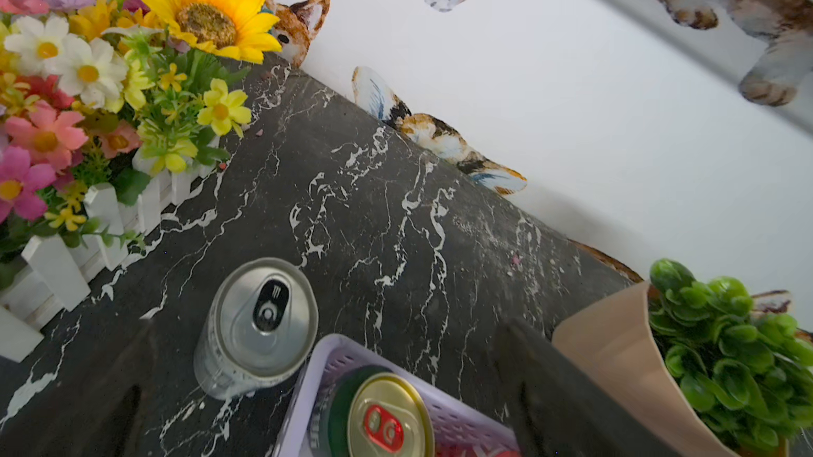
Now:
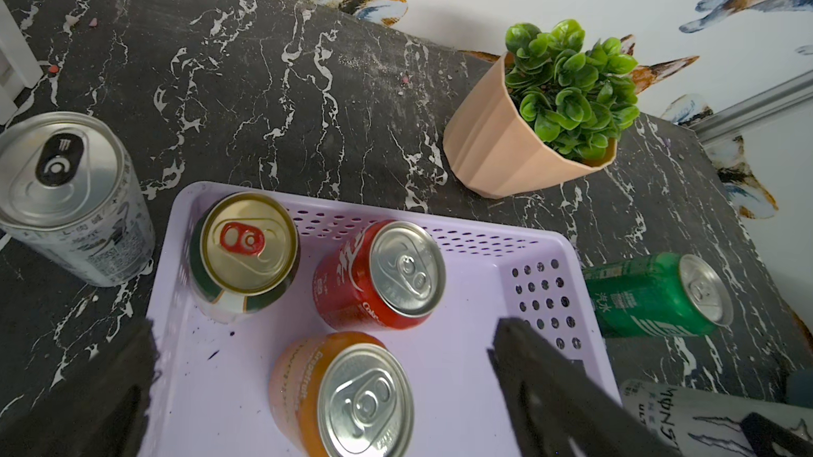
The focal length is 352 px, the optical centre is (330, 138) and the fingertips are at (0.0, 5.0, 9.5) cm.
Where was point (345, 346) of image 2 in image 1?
out of view
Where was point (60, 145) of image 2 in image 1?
[273, 291]
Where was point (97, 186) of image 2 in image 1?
[291, 340]
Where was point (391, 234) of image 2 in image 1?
out of view
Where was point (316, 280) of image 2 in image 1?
out of view
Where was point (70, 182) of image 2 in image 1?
[275, 331]
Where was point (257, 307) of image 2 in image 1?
out of view
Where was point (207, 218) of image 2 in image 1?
[356, 391]
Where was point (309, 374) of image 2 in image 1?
out of view
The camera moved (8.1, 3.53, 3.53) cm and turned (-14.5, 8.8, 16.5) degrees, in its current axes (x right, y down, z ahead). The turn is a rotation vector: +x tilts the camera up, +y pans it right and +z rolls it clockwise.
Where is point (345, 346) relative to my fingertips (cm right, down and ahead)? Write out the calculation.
Match in image 1: out of view, so can't triangulate
Depth ≈ 19.4 cm
Right of the camera ≈ 0.8 cm
Down from the camera ≈ 10.8 cm
From the fingertips = (right, down, depth) - fingertips = (0.8, 10.8, 19.4) - (0.0, 5.0, 9.5) = (0.8, 5.8, 9.9) cm
Between the fingers? no
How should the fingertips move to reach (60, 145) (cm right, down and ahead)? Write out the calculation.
Match in image 1: (273, 291)
Lens distortion: small
With the camera's turn undone = (273, 291) rotated by (14.5, -8.8, -16.5) degrees = (255, 214)
Shift in x = 255 - 60 = 195 px
Pixels from centre = 255 - 330 = -75 px
Depth = (focal length · move right - pixels from centre · move ahead) / shift = (352 · 8.1 - (-75) · 3.53) / 195 = (2851.2 - (-264.75)) / 195 = 3115.95 / 195 = 16.0 cm
Right of the camera = (x - centre x) · depth / focal length = (60 - 330) · 16.0 / 352 = -12.3 cm
Down from the camera = (y - centre y) · depth / focal length = (145 - 138) · 16.0 / 352 = 0.3 cm
From the fingertips = (right, down, depth) - fingertips = (-12.3, 0.3, 16.0) - (0.0, 5.0, 9.5) = (-12.3, -4.7, 6.5) cm
Between the fingers? no
